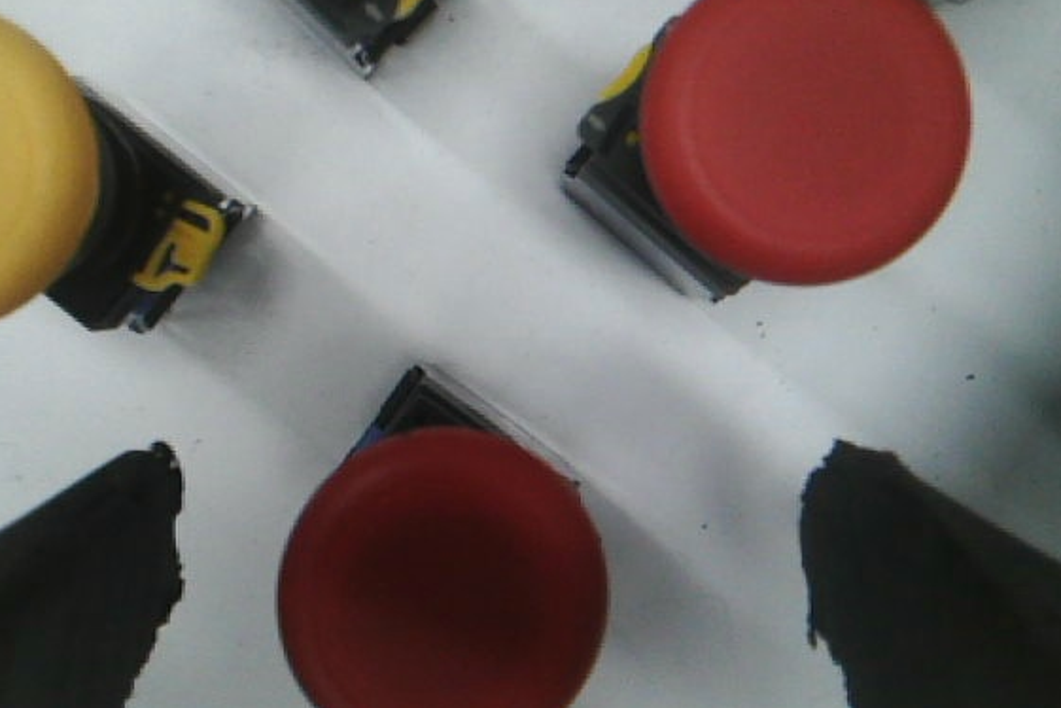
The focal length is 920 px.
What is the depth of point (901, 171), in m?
0.107
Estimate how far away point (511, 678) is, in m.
0.106
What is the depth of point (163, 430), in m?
0.178
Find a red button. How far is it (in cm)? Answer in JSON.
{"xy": [808, 95], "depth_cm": 10.7}
